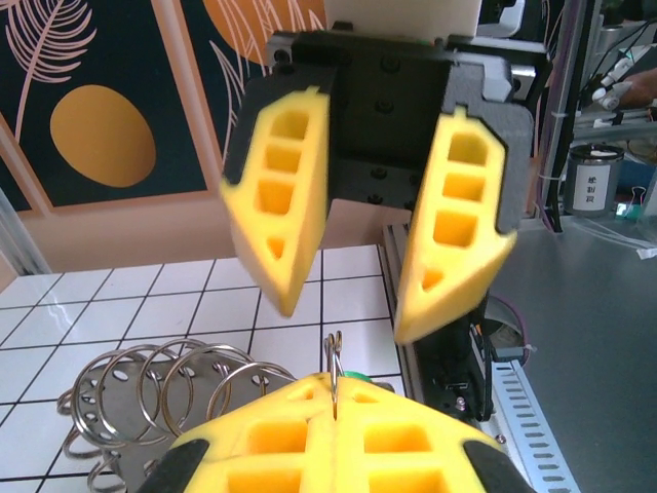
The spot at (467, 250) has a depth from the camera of 104 millimetres.
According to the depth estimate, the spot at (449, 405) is 443 millimetres from the camera.
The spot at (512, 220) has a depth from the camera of 105 millimetres.
